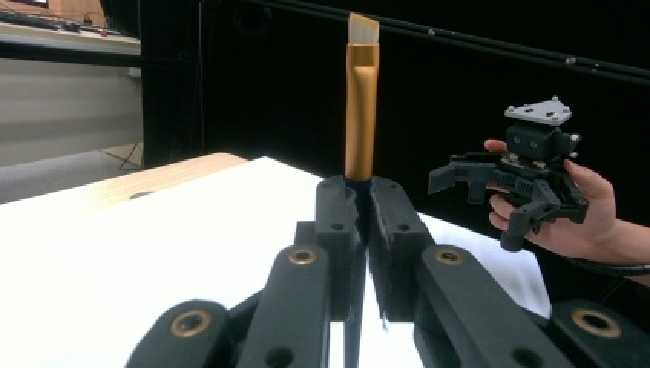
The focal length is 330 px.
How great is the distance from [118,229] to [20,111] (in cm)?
133.2

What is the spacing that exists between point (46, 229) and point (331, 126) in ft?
3.56

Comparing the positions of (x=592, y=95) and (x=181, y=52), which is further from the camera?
(x=181, y=52)

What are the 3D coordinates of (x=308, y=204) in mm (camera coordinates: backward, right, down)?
(-504, -25, 31)

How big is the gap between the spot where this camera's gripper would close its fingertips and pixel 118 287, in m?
0.26

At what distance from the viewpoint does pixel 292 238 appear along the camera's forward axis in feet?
1.33

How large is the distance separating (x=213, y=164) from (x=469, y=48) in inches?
34.04

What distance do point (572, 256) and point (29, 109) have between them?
1.72m

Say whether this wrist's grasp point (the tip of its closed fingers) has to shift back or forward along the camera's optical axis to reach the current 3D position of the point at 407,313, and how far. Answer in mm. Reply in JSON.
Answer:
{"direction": "back", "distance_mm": 34}

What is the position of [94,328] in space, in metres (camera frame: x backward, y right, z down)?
(-0.235, -0.165, 0.103)

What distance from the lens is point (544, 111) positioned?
1.095ft

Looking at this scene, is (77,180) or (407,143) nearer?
(407,143)

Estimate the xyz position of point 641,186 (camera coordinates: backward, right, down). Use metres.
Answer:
(-0.942, 0.901, 0.006)

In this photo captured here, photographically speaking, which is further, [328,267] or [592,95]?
[592,95]

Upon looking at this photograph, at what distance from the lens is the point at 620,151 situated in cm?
94.1

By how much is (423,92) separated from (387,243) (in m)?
1.15

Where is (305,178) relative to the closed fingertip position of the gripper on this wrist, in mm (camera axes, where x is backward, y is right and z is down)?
(-488, -45, -18)

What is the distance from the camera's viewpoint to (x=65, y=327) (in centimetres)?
23.2

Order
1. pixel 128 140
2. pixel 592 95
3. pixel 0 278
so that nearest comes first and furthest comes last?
1. pixel 0 278
2. pixel 592 95
3. pixel 128 140

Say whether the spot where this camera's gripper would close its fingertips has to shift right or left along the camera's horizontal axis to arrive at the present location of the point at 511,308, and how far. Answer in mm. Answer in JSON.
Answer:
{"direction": "right", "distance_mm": 20}

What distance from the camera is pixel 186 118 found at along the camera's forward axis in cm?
142.9

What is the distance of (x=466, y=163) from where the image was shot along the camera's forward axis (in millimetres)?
383

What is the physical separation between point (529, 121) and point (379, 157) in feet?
3.01

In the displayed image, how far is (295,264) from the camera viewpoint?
67 millimetres

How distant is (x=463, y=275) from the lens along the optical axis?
0.204ft

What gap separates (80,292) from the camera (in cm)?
26.2

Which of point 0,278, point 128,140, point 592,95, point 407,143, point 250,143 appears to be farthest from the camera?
point 128,140
